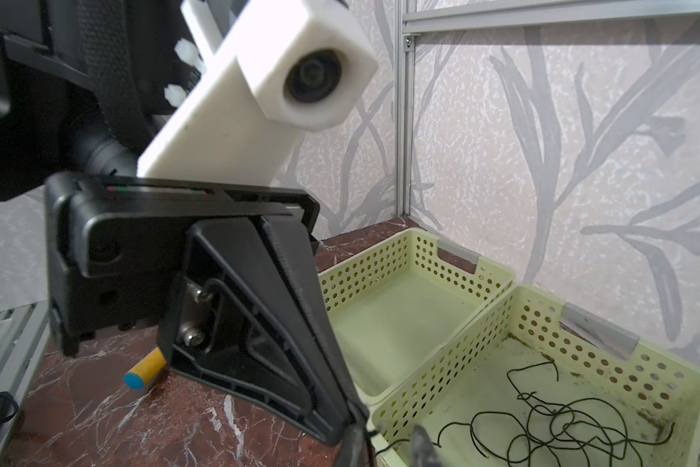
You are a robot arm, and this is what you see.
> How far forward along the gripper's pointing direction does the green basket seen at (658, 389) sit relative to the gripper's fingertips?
Approx. 18.8 centimetres.
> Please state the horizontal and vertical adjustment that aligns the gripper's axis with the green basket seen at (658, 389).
It's 30.3 centimetres to the right and 18.3 centimetres down in the gripper's frame.
